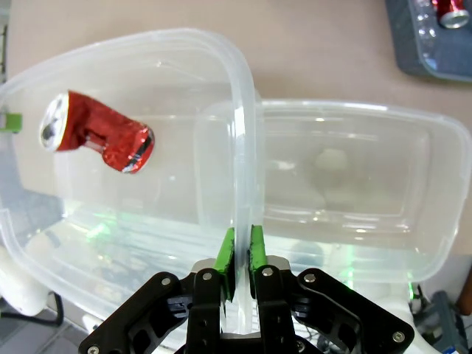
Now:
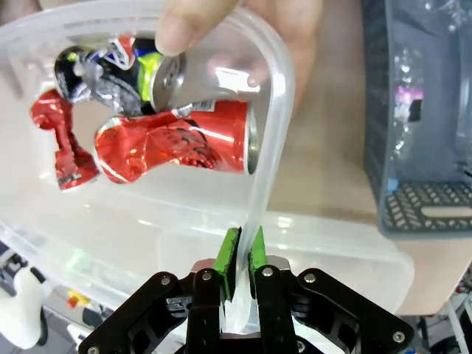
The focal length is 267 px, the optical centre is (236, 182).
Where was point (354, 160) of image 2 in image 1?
[386, 55]
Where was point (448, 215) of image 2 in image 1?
out of view
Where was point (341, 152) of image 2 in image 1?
[372, 48]
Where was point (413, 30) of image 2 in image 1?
out of view
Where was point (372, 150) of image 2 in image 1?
[399, 30]
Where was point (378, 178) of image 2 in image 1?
[409, 30]
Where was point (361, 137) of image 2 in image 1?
[388, 35]
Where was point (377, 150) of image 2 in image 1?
[402, 15]
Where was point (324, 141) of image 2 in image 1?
[355, 38]
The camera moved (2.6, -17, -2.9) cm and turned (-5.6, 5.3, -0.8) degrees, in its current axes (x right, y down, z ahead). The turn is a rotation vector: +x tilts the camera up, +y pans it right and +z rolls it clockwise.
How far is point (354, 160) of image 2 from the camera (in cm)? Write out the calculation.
Same point in image 1: (386, 55)
Lens distortion: too large to triangulate
Depth ≈ 32.2 cm
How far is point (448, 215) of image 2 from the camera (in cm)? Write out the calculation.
Same point in image 1: out of view, so can't triangulate
Depth ≈ 23.7 cm
